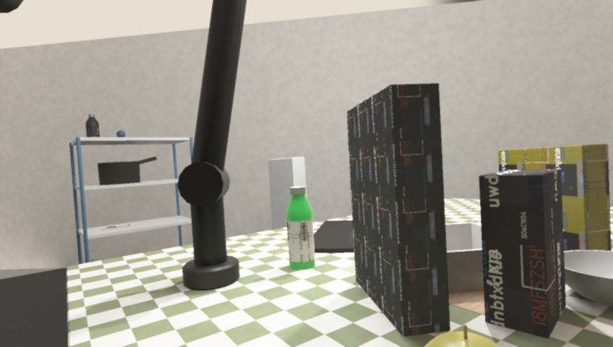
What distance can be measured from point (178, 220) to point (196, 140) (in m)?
1.607

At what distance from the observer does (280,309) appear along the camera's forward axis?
0.483 m

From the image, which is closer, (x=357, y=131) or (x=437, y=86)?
(x=437, y=86)

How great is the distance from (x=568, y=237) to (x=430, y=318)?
364 mm

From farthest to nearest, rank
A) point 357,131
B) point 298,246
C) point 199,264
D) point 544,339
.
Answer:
1. point 298,246
2. point 199,264
3. point 357,131
4. point 544,339

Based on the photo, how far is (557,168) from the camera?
23.54 inches

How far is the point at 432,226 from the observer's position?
38.9cm

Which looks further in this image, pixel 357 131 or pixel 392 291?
pixel 357 131

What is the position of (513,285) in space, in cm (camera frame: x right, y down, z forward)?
(22.8, 12.4, 38.6)

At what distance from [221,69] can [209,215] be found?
0.799 ft

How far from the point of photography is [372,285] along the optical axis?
485 mm

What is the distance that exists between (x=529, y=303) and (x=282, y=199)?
5.176ft

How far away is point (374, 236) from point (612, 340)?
26.1 cm

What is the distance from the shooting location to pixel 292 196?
666 mm

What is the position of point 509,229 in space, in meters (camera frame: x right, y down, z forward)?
(0.224, 0.062, 0.385)

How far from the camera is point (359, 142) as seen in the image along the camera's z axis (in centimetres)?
50.4

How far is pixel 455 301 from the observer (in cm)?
47.4

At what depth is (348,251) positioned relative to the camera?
0.751 metres

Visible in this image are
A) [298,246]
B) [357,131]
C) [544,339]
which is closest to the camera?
[544,339]

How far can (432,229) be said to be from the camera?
0.389 metres

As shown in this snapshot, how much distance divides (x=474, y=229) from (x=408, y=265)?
0.371m

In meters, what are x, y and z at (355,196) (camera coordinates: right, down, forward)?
(0.076, 0.036, 0.546)
